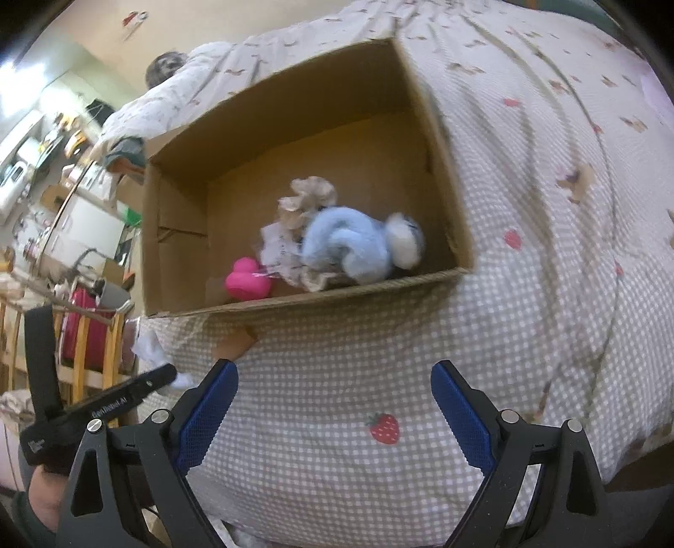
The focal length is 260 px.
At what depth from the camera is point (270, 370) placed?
0.220m

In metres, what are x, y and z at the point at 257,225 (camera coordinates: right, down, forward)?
(-0.087, -0.074, 0.275)

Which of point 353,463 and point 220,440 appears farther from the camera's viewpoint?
point 220,440

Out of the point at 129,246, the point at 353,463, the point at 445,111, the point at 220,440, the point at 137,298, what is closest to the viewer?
the point at 353,463

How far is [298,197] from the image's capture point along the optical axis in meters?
0.211

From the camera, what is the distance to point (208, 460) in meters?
0.201

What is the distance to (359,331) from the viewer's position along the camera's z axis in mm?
199

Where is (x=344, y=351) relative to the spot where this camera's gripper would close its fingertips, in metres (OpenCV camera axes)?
(0.006, 0.010, 0.071)

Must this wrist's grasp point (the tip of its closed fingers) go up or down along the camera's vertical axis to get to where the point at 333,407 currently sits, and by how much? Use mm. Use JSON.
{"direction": "down", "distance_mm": 55}

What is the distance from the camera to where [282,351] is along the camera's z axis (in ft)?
0.727

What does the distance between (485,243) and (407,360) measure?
11.7 centimetres

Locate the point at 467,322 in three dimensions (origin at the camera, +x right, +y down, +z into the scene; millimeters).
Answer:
(91, 21, 161)

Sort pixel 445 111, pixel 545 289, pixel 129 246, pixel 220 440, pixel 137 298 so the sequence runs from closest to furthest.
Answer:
pixel 545 289 < pixel 220 440 < pixel 445 111 < pixel 137 298 < pixel 129 246

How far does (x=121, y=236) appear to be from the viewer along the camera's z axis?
6.620 feet

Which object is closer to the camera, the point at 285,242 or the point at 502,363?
the point at 502,363

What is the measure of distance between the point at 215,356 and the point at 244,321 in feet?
0.166

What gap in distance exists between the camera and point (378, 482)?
0.151 metres

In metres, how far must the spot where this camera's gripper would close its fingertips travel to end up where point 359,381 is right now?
0.071

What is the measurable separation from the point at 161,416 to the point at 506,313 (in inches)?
7.80

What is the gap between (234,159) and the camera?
26.8cm

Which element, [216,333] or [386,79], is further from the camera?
[216,333]

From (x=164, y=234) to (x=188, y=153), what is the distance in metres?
0.096

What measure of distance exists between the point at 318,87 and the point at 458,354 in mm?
243

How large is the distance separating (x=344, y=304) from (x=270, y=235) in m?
0.111

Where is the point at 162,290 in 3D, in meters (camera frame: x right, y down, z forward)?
(-0.183, -0.002, 0.231)

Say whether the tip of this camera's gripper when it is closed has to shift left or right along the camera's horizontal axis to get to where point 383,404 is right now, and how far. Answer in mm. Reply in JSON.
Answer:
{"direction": "right", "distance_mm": 35}

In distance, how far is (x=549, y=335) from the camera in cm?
12.7
